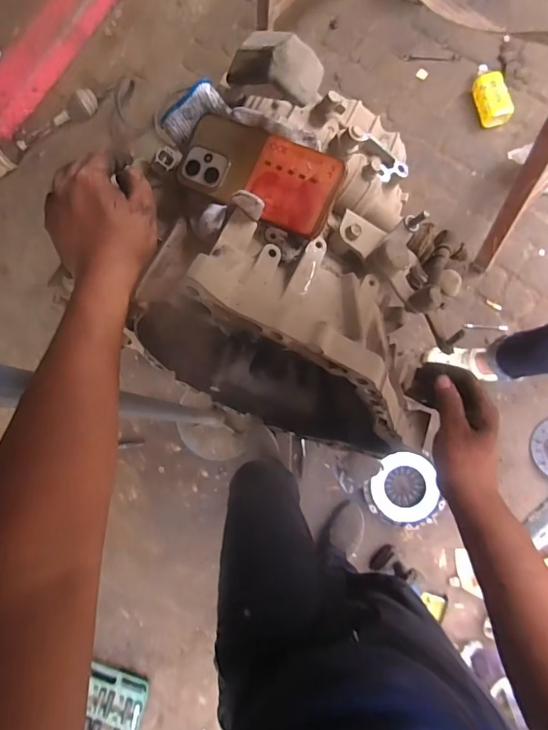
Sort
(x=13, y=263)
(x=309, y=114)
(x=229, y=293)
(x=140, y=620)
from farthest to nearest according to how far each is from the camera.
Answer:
(x=13, y=263)
(x=140, y=620)
(x=309, y=114)
(x=229, y=293)

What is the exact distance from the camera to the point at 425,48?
149.6 centimetres

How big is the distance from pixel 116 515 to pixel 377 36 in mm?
1918

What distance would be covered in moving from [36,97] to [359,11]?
1.261 metres

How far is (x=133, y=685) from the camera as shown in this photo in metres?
1.333

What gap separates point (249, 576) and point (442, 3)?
1228mm

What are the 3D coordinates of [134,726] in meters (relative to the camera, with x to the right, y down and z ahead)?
(-0.423, 1.099, 1.295)

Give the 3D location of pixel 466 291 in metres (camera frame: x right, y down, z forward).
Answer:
(0.644, -0.246, 1.426)

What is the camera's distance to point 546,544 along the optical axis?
51.95 inches

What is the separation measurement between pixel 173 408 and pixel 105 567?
574mm

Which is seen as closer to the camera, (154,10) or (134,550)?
(134,550)

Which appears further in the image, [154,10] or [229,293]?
[154,10]

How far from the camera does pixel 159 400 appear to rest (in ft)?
4.909

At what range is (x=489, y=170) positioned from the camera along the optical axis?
141.6 cm

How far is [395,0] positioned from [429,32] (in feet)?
0.588

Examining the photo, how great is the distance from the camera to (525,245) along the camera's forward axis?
4.653 feet

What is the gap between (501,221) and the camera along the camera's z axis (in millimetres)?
1169

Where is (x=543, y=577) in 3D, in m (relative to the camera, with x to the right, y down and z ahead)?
(0.253, 0.200, 0.400)

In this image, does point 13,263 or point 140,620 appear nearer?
point 140,620

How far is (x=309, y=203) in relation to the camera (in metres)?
0.389

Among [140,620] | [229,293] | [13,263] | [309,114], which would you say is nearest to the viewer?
[229,293]

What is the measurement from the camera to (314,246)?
0.396 m
